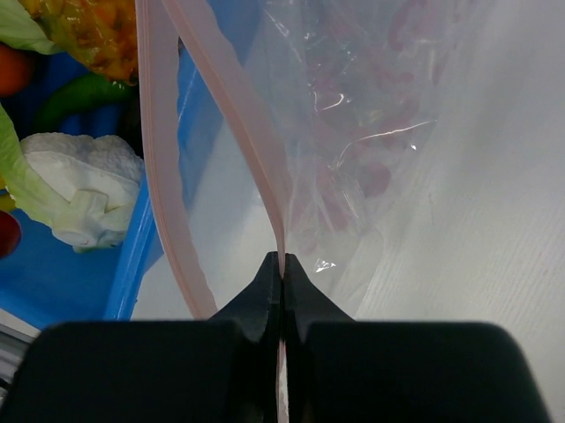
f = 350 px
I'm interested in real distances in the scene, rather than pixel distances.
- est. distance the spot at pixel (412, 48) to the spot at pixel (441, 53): 0.021 metres.
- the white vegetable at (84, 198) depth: 0.241 metres.
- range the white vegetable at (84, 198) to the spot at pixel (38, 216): 0.044 metres.
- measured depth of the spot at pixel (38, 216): 0.252 metres.
